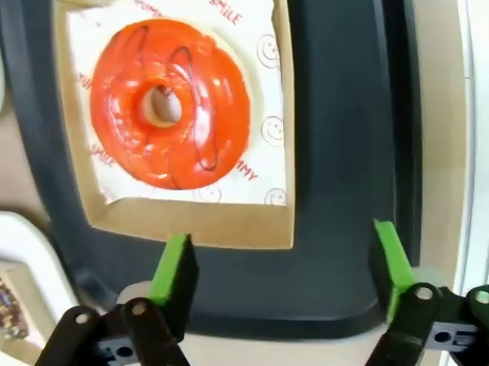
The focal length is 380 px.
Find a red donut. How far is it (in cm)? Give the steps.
Location: (191, 152)
Opposite edges: (170, 20), (170, 188)
Size in pixels = 188 − 20 = 168 px
Actual size ≈ 9.5 cm
Distance from the camera = focal length × actual size ÷ size in pixels = 380 × 9.5 ÷ 168 = 21.5 cm
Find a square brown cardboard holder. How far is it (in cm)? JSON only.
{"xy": [226, 226], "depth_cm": 23.0}
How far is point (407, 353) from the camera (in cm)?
7.0
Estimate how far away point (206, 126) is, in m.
0.198
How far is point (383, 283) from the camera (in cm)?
10.7
